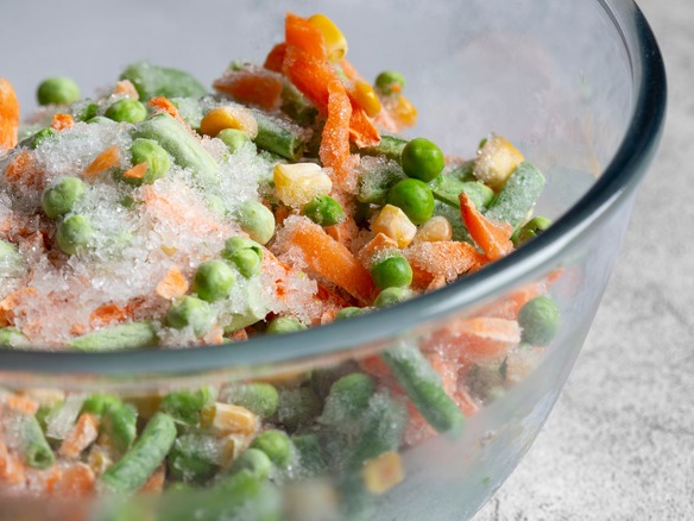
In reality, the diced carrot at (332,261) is 0.8 cm wide.
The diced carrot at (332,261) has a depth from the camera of 36.7 cm.
